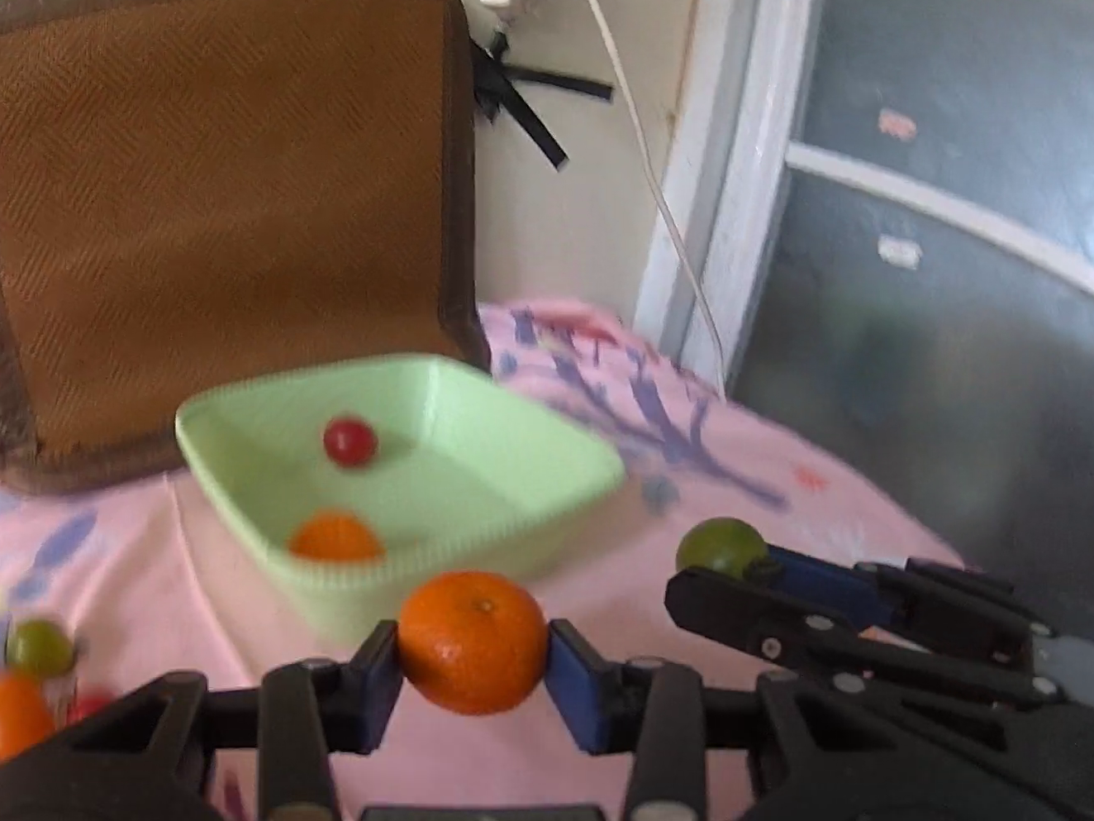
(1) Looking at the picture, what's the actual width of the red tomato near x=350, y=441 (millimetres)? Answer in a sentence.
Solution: In reality, the red tomato near x=350, y=441 is 31 millimetres wide.
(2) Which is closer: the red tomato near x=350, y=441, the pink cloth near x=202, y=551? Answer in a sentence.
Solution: Between the red tomato near x=350, y=441 and the pink cloth near x=202, y=551, the one that comes first in depth is the pink cloth.
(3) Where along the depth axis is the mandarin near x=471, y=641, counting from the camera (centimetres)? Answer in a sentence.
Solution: The distance from the camera to the mandarin near x=471, y=641 is 13.1 centimetres.
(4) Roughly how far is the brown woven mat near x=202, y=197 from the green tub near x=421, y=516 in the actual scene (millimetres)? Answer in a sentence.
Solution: The straight-line distance between the brown woven mat near x=202, y=197 and the green tub near x=421, y=516 is 252 millimetres.
